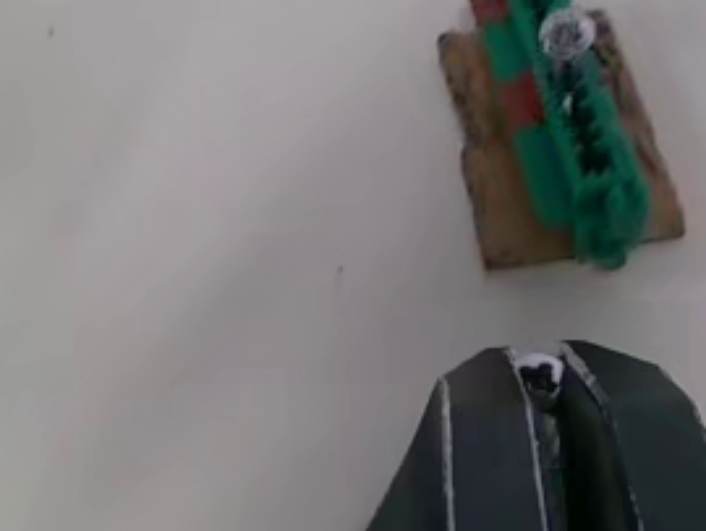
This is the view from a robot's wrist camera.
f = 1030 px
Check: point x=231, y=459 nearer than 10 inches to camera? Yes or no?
yes
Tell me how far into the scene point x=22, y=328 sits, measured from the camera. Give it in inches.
roughly 5.6 inches
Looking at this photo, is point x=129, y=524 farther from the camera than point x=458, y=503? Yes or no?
yes
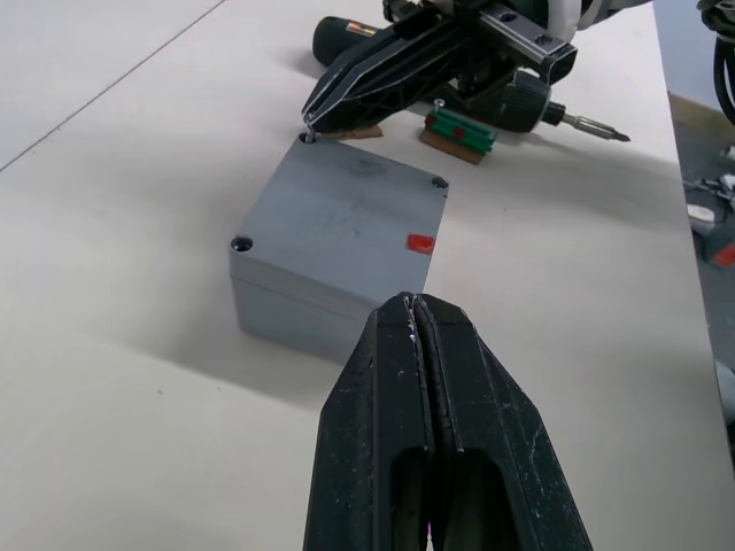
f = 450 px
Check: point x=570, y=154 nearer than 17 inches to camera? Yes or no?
yes
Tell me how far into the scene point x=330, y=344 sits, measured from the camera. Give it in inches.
roughly 7.2 inches
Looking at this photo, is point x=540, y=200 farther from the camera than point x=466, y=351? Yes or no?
yes
